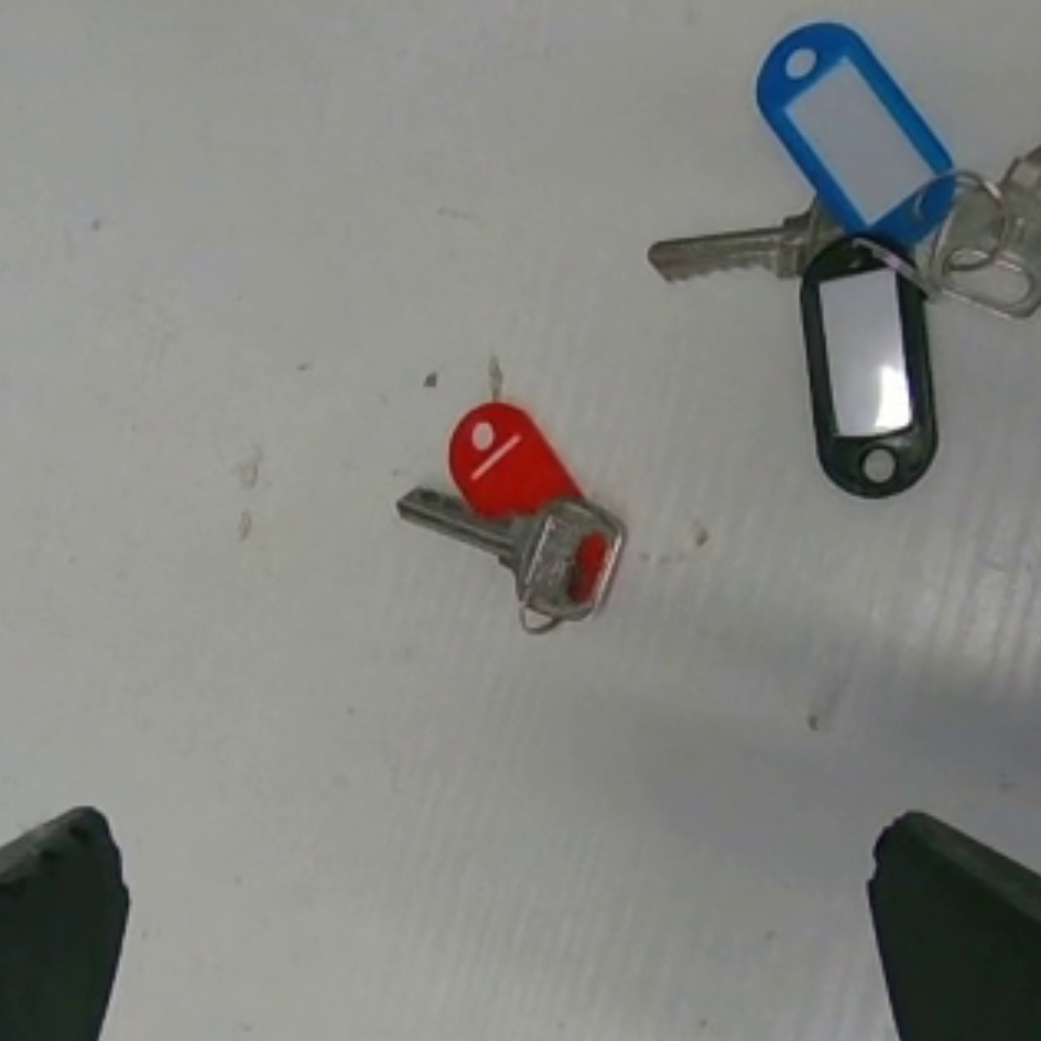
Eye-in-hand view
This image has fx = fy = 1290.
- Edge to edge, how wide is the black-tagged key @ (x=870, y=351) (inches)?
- ~0.8 in
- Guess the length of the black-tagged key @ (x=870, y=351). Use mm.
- ~48 mm
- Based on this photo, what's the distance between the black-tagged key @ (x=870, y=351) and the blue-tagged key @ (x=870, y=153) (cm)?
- ~3.7 cm
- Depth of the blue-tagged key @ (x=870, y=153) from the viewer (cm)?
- ~23.7 cm
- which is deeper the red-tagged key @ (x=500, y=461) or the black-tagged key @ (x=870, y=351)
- the red-tagged key
